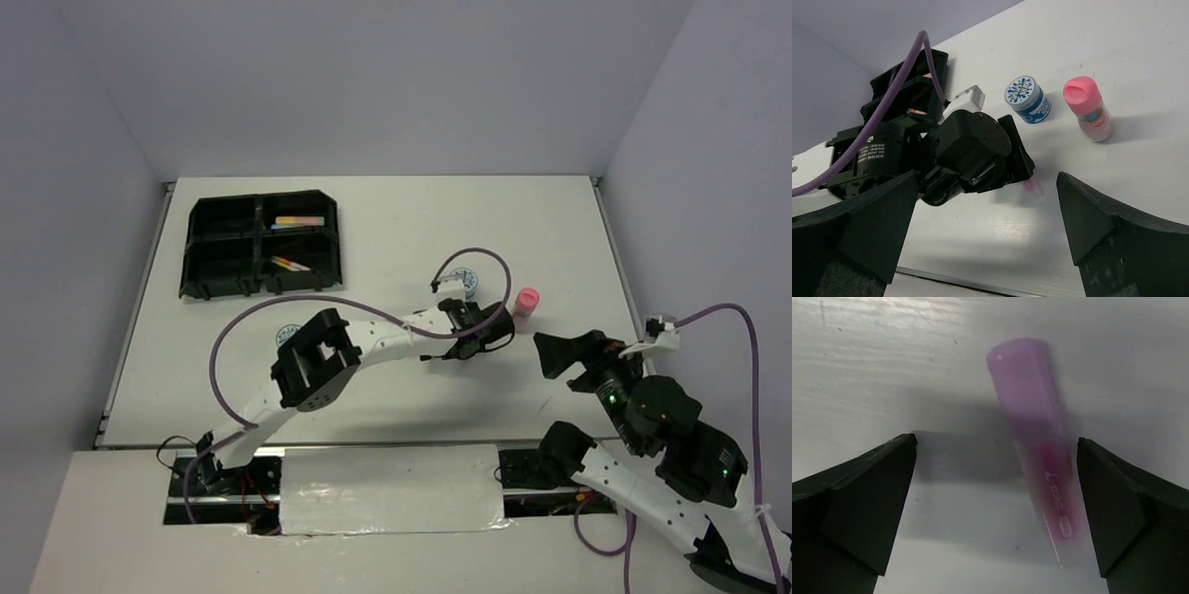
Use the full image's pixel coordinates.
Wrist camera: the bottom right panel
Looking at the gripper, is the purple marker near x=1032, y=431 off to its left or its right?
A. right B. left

A

